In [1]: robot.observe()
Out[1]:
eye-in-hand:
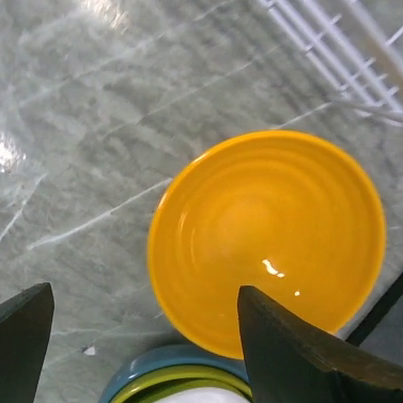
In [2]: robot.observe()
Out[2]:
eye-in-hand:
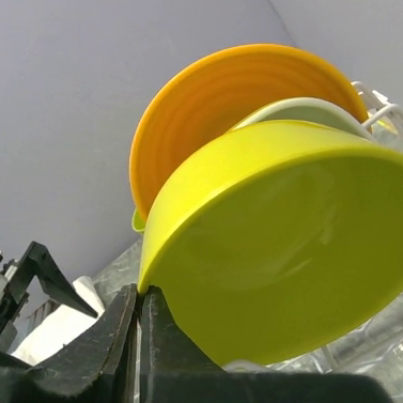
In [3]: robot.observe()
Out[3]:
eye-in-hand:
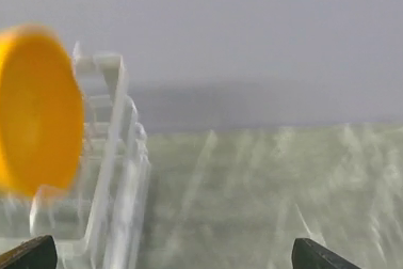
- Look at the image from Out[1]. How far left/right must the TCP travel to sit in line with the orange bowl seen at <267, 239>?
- right 2.8 in
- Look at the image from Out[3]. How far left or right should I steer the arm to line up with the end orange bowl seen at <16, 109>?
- left 3.7 in
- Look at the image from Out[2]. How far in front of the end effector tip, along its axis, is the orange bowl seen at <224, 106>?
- around 4.4 in
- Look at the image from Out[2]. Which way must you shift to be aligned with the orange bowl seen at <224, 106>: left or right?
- right
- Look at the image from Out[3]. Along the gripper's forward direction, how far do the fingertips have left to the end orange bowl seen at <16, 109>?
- around 4.4 in
